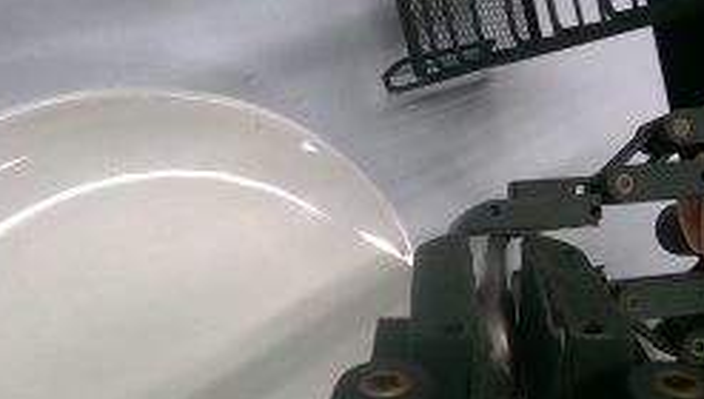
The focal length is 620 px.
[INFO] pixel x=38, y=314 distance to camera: 0.183 meters
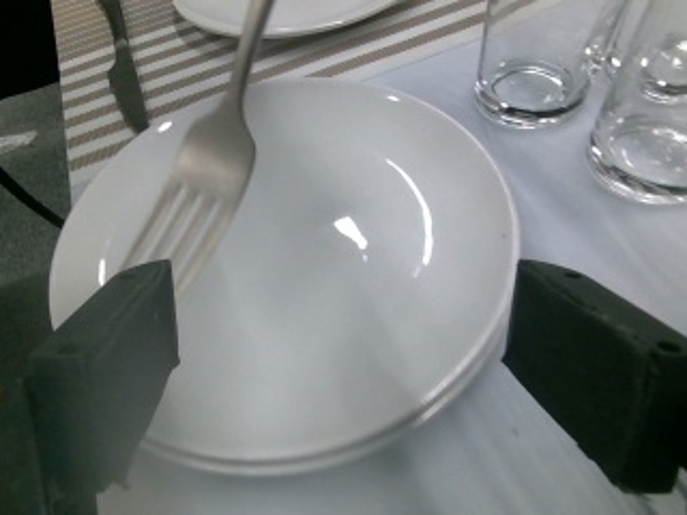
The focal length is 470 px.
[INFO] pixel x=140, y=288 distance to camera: 0.077 meters
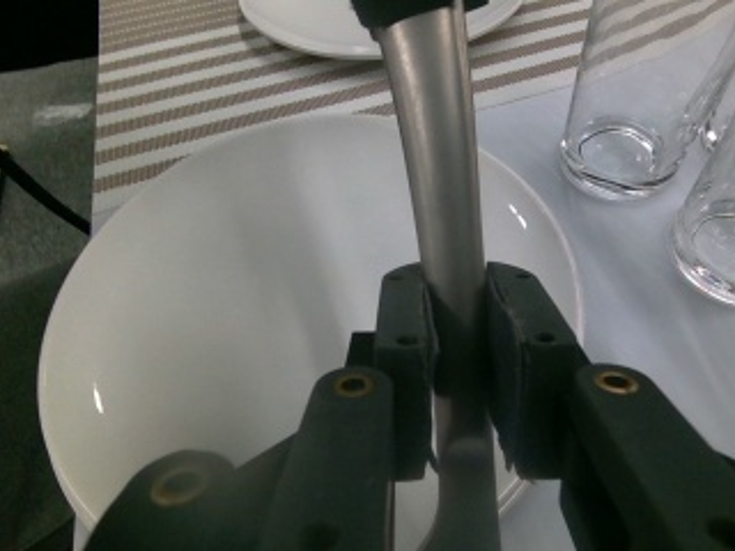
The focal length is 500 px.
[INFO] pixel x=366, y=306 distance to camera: 0.204 meters
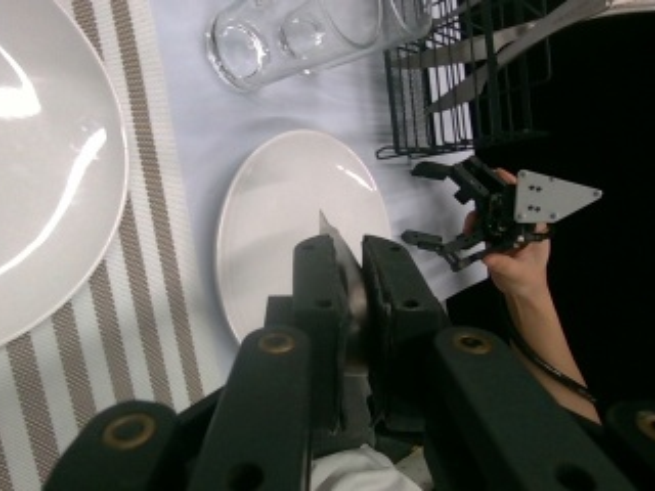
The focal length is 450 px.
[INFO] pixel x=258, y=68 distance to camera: 0.310 meters
